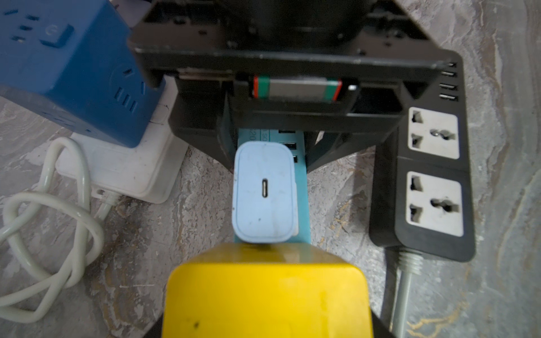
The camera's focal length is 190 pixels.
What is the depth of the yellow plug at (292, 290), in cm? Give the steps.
True size ~ 5.2 cm
Edge pixels: (166, 290), (368, 290)
Size in pixels = 368 - 166 = 202 px
Depth = focal length * true size / size in pixels = 190 * 5.2 / 202 = 4.9 cm
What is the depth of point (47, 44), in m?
0.088
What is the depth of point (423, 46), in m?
0.063
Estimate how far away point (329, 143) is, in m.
0.095
